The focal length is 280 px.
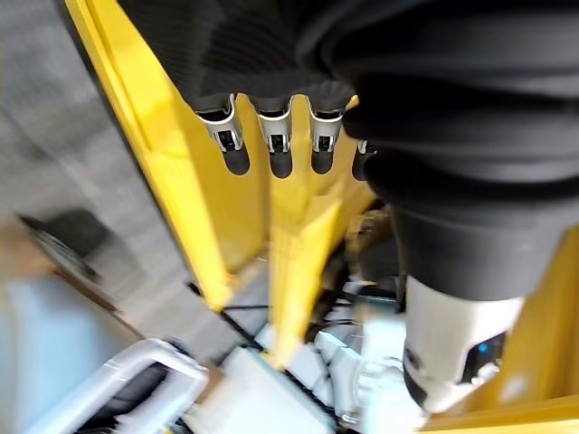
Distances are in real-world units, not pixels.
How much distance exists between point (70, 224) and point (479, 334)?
89.4 cm

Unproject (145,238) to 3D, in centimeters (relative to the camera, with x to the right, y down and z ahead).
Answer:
(-49.3, 1.5, 93.2)

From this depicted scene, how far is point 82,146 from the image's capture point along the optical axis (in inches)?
25.74

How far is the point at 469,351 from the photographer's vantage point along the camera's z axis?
0.08 metres

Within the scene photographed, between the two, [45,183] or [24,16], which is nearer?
[24,16]

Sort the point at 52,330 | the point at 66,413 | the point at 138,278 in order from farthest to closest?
the point at 138,278 > the point at 52,330 > the point at 66,413

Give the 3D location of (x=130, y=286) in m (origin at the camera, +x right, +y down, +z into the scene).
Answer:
(-0.577, 0.184, 0.996)

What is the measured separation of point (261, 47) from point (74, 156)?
781mm

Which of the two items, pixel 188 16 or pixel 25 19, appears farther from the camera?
pixel 25 19

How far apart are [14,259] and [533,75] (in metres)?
0.76

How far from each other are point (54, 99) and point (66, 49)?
0.329 feet

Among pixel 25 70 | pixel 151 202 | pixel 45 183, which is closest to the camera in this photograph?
pixel 25 70

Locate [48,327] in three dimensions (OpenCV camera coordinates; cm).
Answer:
(-38.7, 14.8, 44.4)

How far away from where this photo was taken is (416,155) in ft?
0.18

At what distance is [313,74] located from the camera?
64mm

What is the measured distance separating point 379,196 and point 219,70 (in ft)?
0.17

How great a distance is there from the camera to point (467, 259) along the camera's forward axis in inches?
2.53

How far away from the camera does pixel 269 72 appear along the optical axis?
0.07 m

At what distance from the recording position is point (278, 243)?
39.6 centimetres

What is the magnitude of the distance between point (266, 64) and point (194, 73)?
0.079 feet

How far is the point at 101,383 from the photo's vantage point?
36.0 cm

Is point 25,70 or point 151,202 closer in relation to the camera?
point 25,70

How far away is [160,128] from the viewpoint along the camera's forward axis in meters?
0.53
